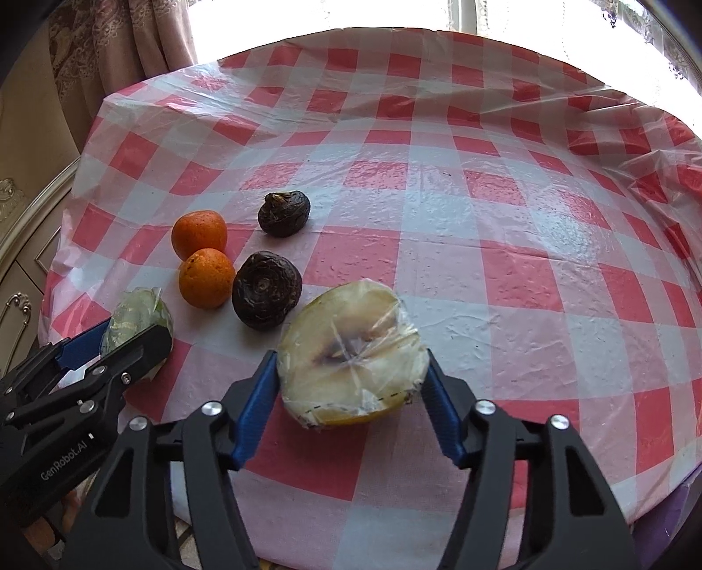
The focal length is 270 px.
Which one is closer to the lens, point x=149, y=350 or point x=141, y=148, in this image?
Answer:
point x=149, y=350
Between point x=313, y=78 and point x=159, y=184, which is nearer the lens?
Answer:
point x=159, y=184
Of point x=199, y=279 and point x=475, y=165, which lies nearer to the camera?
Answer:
point x=199, y=279
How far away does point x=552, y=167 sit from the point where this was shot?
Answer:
approx. 25.0 cm
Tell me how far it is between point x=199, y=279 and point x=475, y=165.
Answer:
approx. 27.7 cm
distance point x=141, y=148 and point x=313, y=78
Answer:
approx. 30.5 cm
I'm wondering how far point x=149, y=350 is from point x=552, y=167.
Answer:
approx. 42.9 cm
